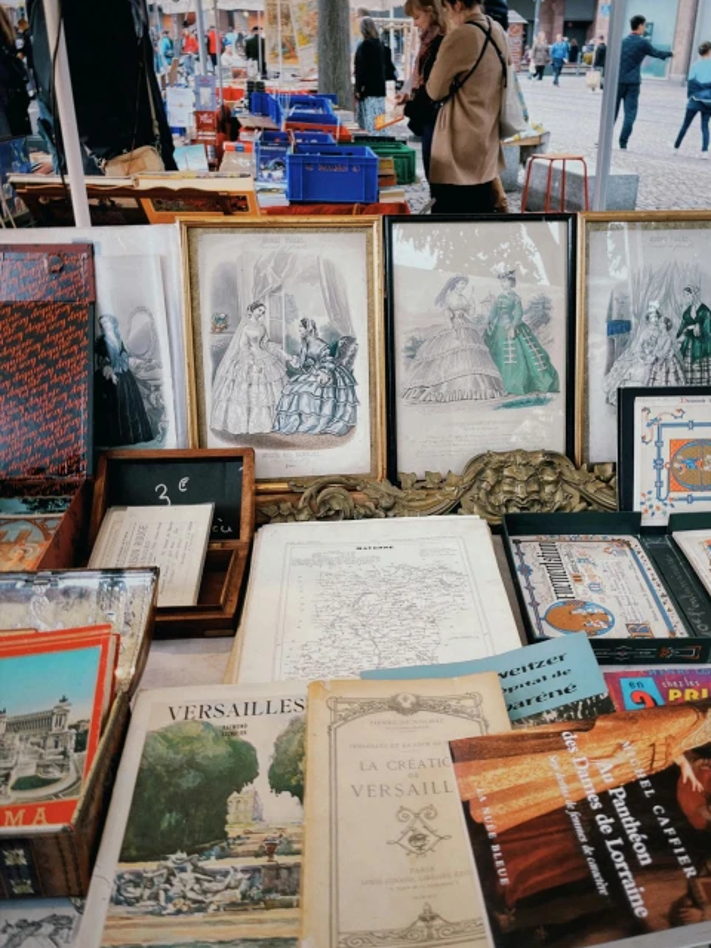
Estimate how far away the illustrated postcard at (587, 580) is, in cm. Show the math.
Edges: (508, 536), (686, 637)
Physical size: about 31.2 cm
Size in the image = sqrt((686 - 508)^2 + (637 - 536)^2) = 205 px
Focal length: about 790 px
Distance = focal length * physical size / size in the image = 790 * 31.2 / 205 = 120.2 cm
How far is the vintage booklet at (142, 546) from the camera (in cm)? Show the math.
Edges: (90, 556), (206, 556)
Physical size: about 18.0 cm
Size in the image = 206 - 90 = 116 px
Distance = focal length * physical size / size in the image = 790 * 18.0 / 116 = 122.6 cm
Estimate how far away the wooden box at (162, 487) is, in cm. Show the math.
Edges: (172, 449), (172, 638)
Physical size: about 31.4 cm
Size in the image = 638 - 449 = 189 px
Distance = focal length * physical size / size in the image = 790 * 31.4 / 189 = 131.2 cm
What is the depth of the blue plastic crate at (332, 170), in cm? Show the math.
Edges: (286, 174), (378, 174)
Physical size: about 30.0 cm
Size in the image = 378 - 286 = 92 px
Distance = focal length * physical size / size in the image = 790 * 30.0 / 92 = 257.6 cm
